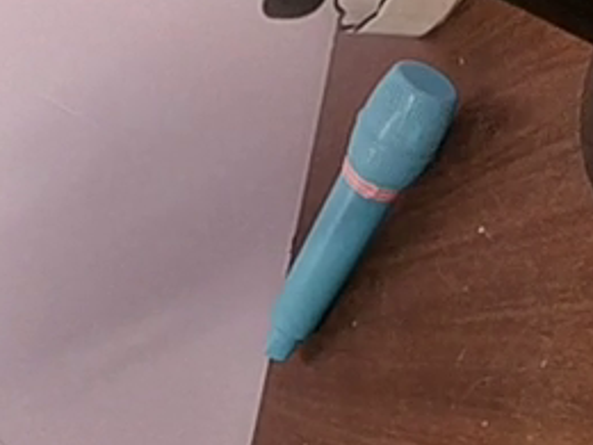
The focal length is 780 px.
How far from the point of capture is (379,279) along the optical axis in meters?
0.44

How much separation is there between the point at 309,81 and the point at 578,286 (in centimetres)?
46.9

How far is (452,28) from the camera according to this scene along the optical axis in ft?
1.42

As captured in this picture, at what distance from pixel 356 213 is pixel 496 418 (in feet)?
0.53

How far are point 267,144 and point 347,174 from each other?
0.27 meters

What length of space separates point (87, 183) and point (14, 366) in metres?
0.16

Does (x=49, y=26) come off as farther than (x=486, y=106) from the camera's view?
Yes

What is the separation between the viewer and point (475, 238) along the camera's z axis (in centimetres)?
34.9

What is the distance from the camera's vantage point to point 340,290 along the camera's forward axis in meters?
0.49

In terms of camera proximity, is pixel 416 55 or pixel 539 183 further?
pixel 416 55

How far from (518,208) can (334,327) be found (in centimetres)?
18.8

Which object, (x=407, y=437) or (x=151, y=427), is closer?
(x=407, y=437)

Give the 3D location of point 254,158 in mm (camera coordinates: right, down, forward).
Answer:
(-36, -56, 674)

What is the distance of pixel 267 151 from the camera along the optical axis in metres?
0.68

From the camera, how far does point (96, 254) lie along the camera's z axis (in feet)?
2.03

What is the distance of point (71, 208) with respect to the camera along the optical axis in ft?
2.03

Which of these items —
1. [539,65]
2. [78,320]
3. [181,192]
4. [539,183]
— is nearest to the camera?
[539,183]

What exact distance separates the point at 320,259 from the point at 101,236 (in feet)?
0.79

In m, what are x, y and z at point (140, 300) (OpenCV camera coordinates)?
(-0.128, 0.063, 0.624)

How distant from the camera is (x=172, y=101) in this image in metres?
0.66

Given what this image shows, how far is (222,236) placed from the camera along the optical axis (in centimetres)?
65.4

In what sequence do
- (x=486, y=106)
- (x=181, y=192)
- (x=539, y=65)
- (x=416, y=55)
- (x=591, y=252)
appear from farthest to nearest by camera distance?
(x=181, y=192) > (x=416, y=55) > (x=486, y=106) > (x=539, y=65) > (x=591, y=252)

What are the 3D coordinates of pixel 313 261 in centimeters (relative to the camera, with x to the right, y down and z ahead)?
(1.0, 2.3, 46.2)
